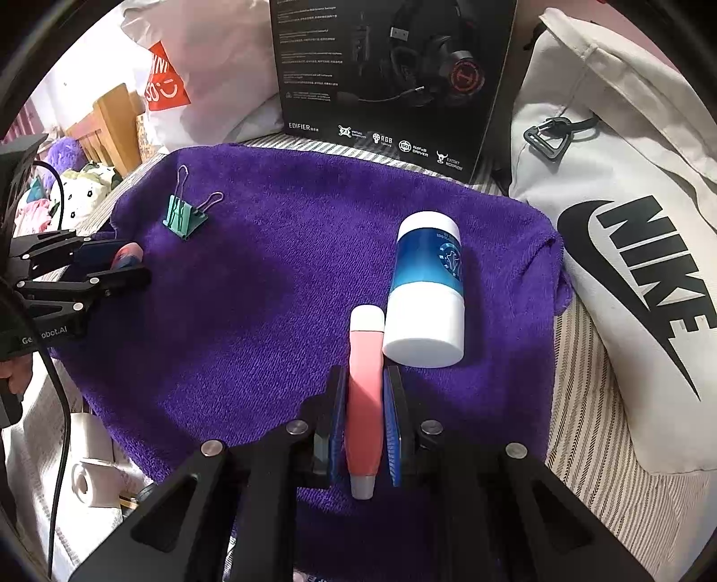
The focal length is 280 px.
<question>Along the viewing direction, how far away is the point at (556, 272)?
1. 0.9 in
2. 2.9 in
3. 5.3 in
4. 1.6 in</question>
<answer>3.</answer>
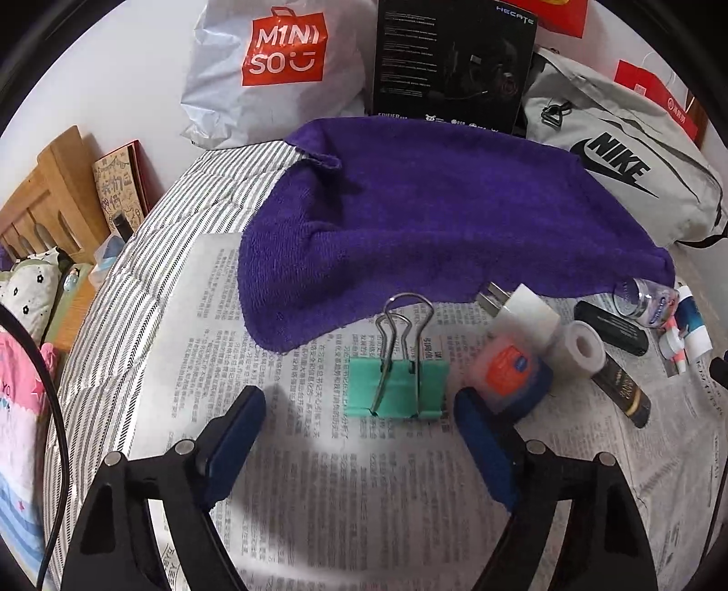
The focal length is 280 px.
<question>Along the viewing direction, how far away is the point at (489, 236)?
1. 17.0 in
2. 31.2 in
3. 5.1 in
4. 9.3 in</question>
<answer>3.</answer>
